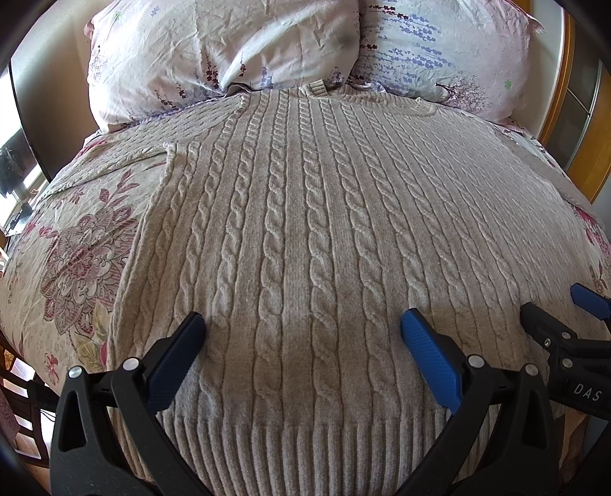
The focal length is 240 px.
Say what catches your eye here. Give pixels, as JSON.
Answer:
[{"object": "floral bedspread", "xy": [76, 244]}]

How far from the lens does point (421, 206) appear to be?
153mm

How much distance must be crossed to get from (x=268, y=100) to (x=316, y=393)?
13.43 inches

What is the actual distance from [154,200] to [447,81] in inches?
18.74

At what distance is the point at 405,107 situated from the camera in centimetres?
30.0

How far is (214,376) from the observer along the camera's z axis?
8.9 cm

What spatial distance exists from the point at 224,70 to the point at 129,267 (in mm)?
327

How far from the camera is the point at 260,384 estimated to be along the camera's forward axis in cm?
8.7

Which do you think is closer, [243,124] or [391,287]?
[391,287]

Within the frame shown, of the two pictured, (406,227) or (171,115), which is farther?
(171,115)

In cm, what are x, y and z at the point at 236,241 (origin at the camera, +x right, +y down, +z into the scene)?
(-4.0, -0.4, 13.5)

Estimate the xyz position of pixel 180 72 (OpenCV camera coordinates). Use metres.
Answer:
(-0.193, -0.275, 0.248)

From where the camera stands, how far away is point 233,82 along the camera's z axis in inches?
11.41

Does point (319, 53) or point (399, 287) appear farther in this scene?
point (319, 53)

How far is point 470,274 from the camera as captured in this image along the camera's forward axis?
119 millimetres

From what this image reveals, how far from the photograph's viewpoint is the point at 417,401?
79mm

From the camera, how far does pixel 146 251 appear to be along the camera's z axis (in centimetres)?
12.5

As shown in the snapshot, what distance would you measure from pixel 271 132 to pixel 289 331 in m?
0.196
